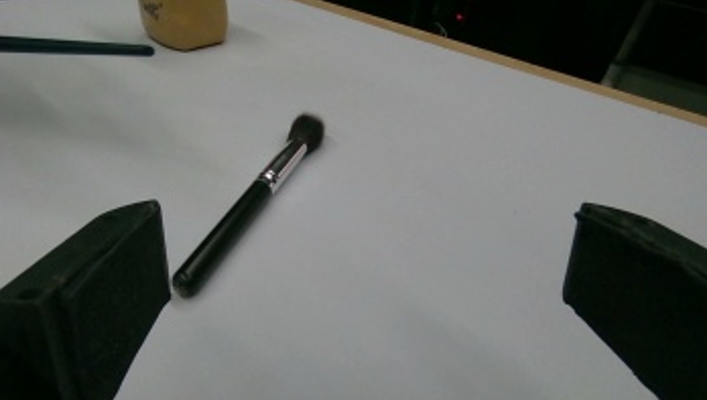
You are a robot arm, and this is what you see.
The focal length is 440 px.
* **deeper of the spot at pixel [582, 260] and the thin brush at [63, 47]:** The thin brush at [63, 47].
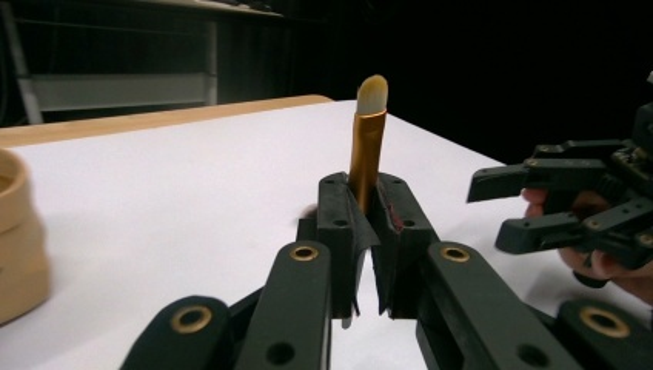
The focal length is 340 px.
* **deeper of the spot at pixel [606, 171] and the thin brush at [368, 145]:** The spot at pixel [606, 171].
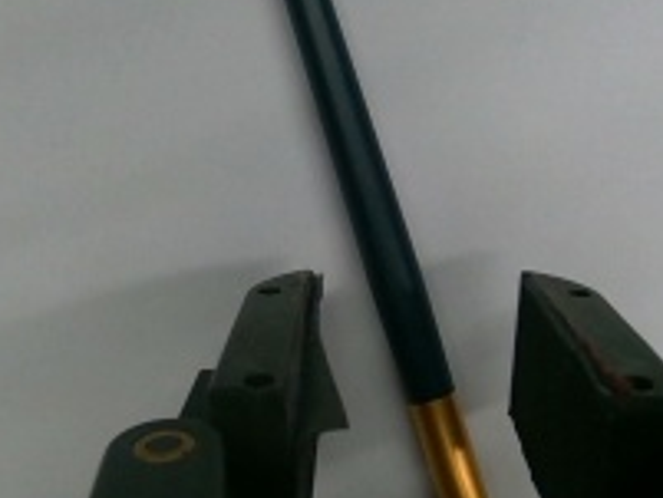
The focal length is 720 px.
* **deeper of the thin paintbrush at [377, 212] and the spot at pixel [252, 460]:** The thin paintbrush at [377, 212].
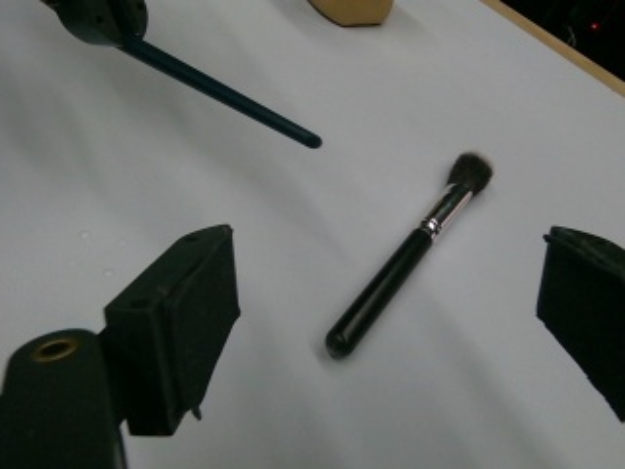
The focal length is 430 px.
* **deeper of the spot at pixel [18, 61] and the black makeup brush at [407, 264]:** The spot at pixel [18, 61].
